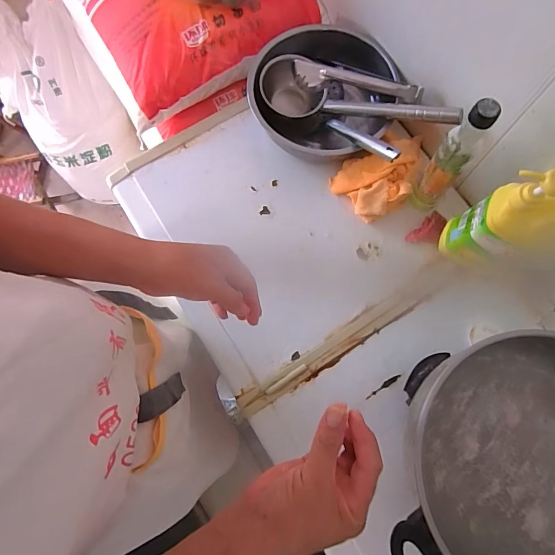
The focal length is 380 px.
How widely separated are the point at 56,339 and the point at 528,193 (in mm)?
504

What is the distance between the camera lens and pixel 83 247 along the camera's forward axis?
1.199ft

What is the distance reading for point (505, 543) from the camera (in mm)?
450

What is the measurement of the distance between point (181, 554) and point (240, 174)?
563 millimetres

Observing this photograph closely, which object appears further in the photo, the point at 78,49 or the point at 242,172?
the point at 78,49

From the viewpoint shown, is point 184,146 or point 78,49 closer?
point 184,146

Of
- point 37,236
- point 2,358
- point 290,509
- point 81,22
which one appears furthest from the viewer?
point 81,22

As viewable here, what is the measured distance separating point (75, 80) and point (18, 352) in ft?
4.198

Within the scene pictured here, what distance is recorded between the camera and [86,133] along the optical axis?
1276 mm

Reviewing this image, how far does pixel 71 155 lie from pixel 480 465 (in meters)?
1.446

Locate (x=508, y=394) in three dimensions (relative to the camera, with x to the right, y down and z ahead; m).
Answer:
(0.297, 0.151, 0.487)

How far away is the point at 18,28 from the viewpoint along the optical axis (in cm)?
112.6

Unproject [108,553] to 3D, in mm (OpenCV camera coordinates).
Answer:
(-189, 308, 423)

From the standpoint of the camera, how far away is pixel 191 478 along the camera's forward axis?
573mm

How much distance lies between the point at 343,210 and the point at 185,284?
38.6 cm

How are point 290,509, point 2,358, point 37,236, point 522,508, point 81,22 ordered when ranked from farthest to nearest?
point 81,22 → point 522,508 → point 37,236 → point 290,509 → point 2,358

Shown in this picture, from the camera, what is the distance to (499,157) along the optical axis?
0.648 m

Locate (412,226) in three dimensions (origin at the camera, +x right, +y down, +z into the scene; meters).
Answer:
(0.244, -0.093, 0.687)

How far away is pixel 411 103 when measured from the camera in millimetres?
616

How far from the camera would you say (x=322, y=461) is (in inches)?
12.98

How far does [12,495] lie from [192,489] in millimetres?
429

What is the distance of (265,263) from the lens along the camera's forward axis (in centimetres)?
67.9
